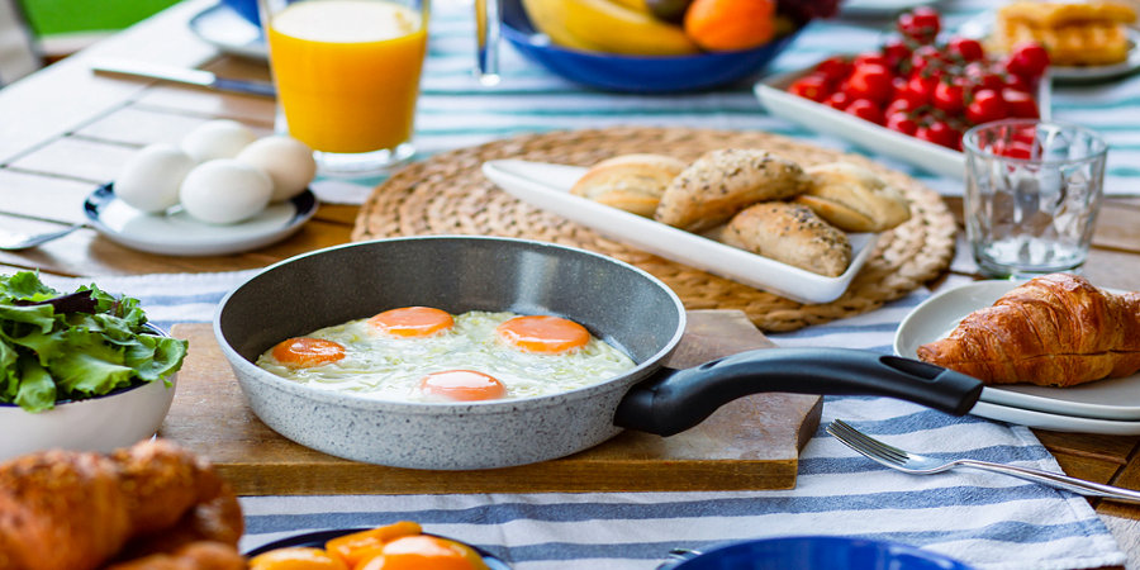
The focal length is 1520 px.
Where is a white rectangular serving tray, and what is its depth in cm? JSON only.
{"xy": [669, 240], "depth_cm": 94.5}
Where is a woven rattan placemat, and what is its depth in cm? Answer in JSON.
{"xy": [499, 213], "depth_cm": 105.2}
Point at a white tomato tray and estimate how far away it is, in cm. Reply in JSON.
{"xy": [868, 129], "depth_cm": 114.4}
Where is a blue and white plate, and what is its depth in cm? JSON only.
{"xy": [193, 229], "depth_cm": 98.3}
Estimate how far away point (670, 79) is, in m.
1.302
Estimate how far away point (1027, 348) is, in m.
0.798
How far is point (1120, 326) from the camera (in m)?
0.808
